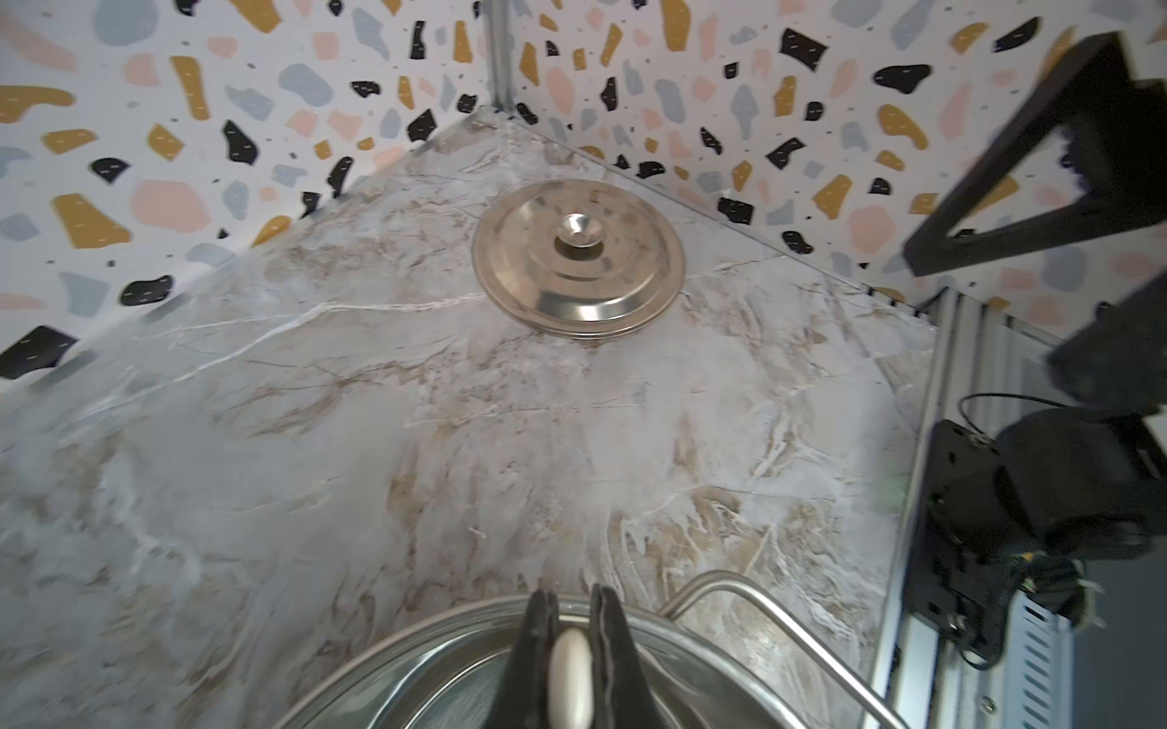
Q1. Confirm or deny: the flat steel lid is wider than 33 cm.
A: No B: Yes
A1. A

Q2. camera to the flat steel lid distance pls
A: 308.0 cm B: 88.7 cm C: 47.6 cm D: 165.3 cm
A2. C

Q3. How far would I have to move to get from the flat steel lid at (577,265) to the cream spoon at (571,662) in a straight line?
A: 124.0 cm B: 25.8 cm C: 43.5 cm D: 73.5 cm
A3. C

Q4. What's the depth of the cream spoon in this frame?
A: 7.7 cm B: 14.9 cm
A4. A

